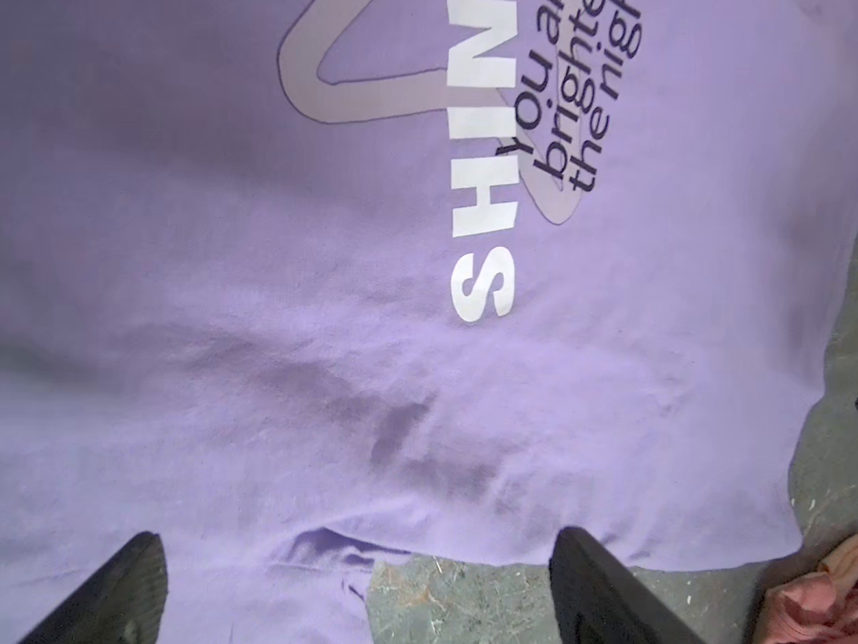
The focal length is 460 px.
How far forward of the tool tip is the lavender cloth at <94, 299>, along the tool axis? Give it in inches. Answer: 2.1 inches.
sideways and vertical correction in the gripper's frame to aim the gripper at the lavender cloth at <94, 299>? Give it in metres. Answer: Left: 0.071 metres, up: 0.033 metres.
